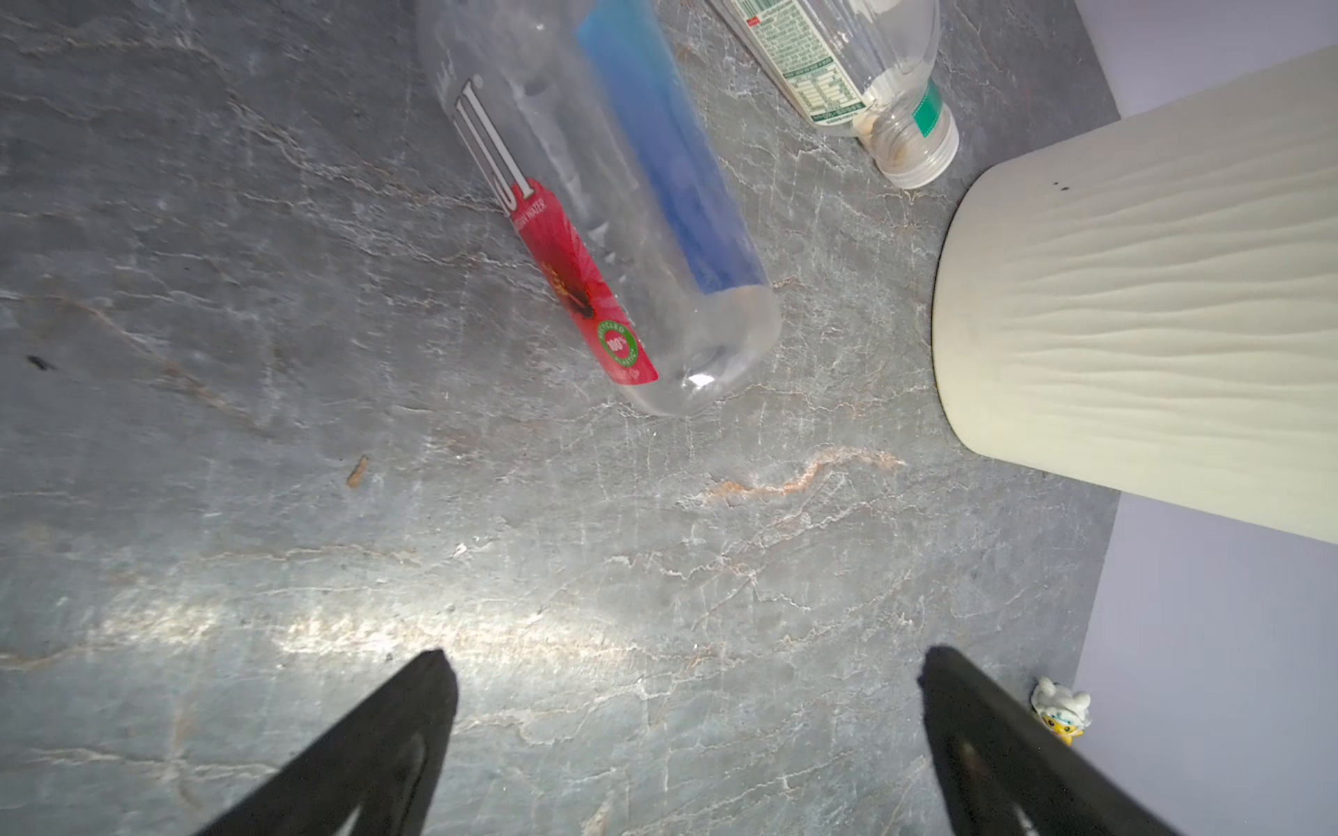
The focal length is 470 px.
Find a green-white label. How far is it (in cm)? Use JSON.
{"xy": [829, 111], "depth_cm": 22.9}
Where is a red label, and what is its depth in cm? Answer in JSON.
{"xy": [550, 236], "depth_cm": 14.2}
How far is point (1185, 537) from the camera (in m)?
0.577
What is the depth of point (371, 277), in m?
0.158
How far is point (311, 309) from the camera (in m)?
0.151
